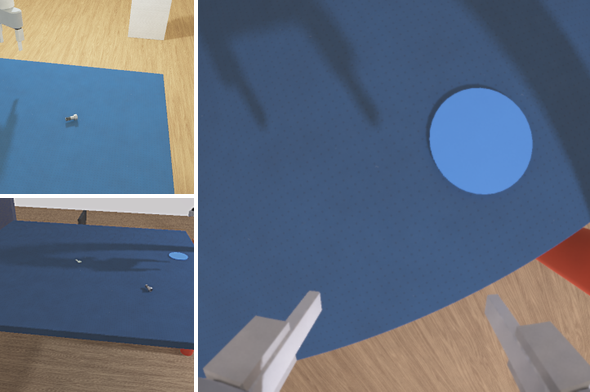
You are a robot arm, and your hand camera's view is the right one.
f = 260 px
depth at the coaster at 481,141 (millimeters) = 223
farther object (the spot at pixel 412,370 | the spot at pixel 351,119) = spot at pixel 412,370
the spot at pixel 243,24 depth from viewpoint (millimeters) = 234
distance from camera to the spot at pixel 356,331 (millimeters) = 247
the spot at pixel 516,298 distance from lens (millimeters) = 1018
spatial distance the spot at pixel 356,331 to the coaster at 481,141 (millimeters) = 225
